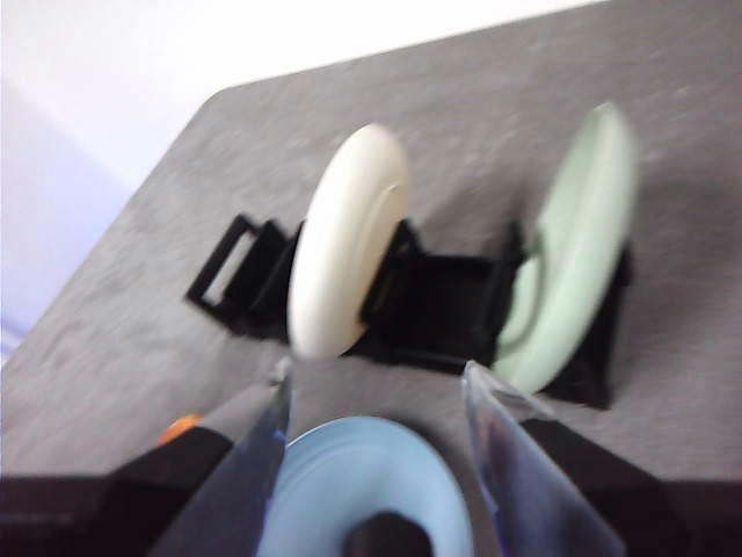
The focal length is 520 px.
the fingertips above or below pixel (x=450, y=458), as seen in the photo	above
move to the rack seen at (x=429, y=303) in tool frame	right: 4.6 centimeters; down: 12.4 centimeters; forward: 32.4 centimeters
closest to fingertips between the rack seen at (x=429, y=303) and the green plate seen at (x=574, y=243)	the green plate
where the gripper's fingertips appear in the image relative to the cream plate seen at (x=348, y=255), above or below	below
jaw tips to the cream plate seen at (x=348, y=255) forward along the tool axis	21.7 centimeters
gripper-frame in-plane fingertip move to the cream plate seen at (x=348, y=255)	left: 2.1 centimeters; down: 4.1 centimeters
